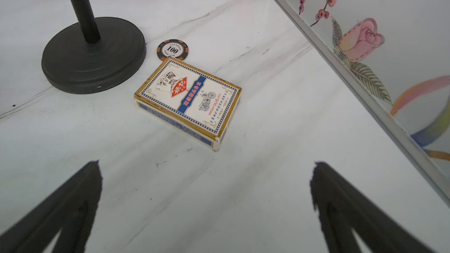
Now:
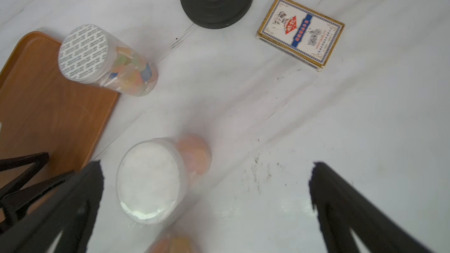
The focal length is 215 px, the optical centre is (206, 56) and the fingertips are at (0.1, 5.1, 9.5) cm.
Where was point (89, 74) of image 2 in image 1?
out of view
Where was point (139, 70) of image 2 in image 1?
out of view
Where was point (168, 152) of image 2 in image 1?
out of view
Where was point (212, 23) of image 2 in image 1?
[77, 82]
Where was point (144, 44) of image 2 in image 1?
out of view
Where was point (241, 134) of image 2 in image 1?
out of view
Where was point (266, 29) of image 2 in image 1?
[148, 90]
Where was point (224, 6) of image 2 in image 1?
[100, 62]
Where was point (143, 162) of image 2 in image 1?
out of view
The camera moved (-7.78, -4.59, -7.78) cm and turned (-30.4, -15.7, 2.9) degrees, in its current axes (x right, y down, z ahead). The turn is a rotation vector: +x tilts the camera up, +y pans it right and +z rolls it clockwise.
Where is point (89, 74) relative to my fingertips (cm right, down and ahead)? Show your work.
Match in image 1: out of view, so can't triangulate
Estimated depth ≈ 19.5 cm
Right of the camera = (x - centre x) × depth / focal length = (89 - 206) × 19.5 / 215 = -10.6 cm
Down from the camera = (y - centre y) × depth / focal length = (74 - 56) × 19.5 / 215 = 1.6 cm
From the fingertips = (right, down, depth) - fingertips = (-10.6, 1.6, 19.5) - (0.1, 5.1, 9.5) = (-10.7, -3.5, 10.0) cm
Between the fingers? no
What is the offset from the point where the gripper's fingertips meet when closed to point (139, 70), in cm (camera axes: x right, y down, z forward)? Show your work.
Match in image 1: out of view, so can't triangulate
Estimated depth ≈ 25.9 cm
Right of the camera = (x - centre x) × depth / focal length = (139 - 206) × 25.9 / 215 = -8.1 cm
Down from the camera = (y - centre y) × depth / focal length = (70 - 56) × 25.9 / 215 = 1.7 cm
From the fingertips = (right, down, depth) - fingertips = (-8.1, 1.7, 25.9) - (0.1, 5.1, 9.5) = (-8.2, -3.4, 16.4) cm
Between the fingers? no
